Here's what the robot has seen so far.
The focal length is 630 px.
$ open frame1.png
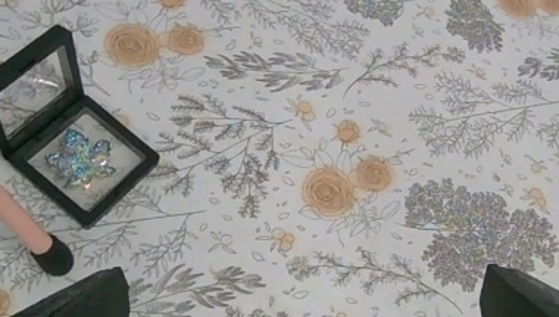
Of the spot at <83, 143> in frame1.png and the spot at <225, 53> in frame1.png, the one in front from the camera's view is the spot at <83, 143> in frame1.png.
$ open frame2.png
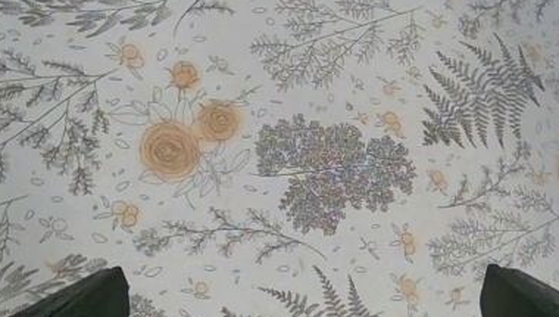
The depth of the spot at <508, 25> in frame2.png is 58 centimeters.
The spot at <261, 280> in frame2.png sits 42 centimeters from the camera.
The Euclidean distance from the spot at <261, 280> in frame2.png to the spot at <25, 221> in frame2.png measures 15 centimeters.
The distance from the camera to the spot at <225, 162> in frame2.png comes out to 43 centimeters.
